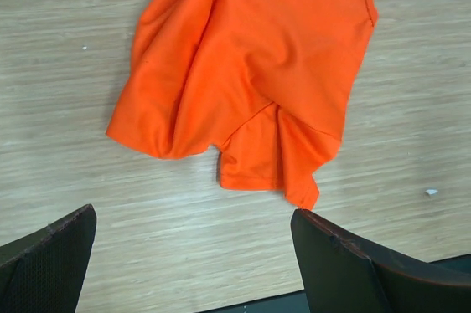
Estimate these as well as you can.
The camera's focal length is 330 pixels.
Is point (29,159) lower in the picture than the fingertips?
No.
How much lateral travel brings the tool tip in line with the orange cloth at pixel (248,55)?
Right by 4.9cm.
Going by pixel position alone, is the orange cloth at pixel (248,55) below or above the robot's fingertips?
Above.
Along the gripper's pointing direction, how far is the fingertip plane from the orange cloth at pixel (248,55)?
Roughly 21.2cm.
